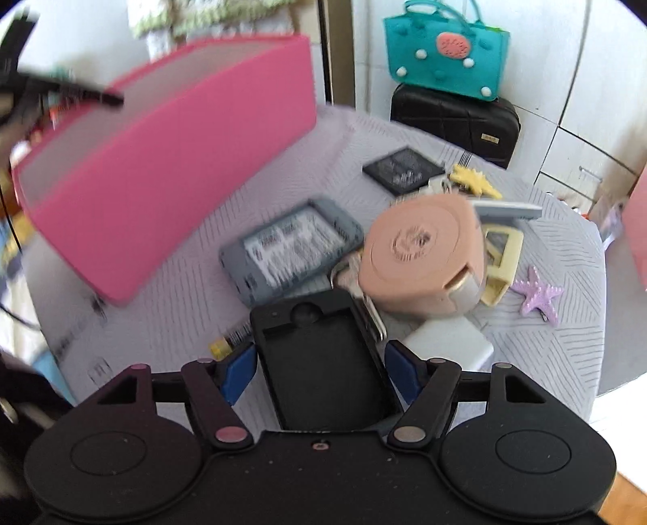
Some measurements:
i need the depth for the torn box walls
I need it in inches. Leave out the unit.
Torn box walls not visible.

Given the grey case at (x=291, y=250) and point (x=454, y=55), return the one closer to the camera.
grey case at (x=291, y=250)

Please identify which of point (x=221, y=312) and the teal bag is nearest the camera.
point (x=221, y=312)

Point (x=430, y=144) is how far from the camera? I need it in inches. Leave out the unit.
11.1

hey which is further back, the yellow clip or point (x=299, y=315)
yellow clip

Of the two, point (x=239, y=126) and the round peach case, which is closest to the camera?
round peach case

